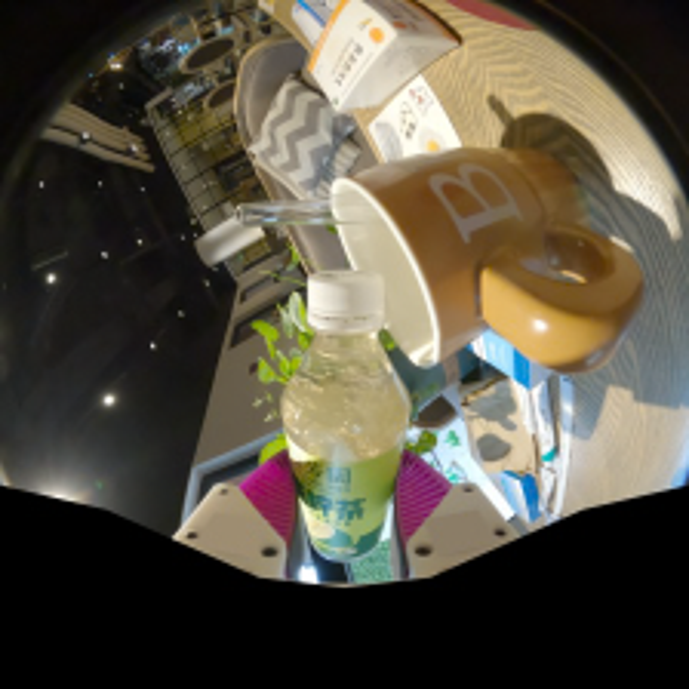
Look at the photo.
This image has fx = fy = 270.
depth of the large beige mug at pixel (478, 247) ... 7 cm
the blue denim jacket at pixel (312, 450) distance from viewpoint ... blue denim jacket not visible
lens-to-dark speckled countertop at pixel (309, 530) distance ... dark speckled countertop not found
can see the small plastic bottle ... yes
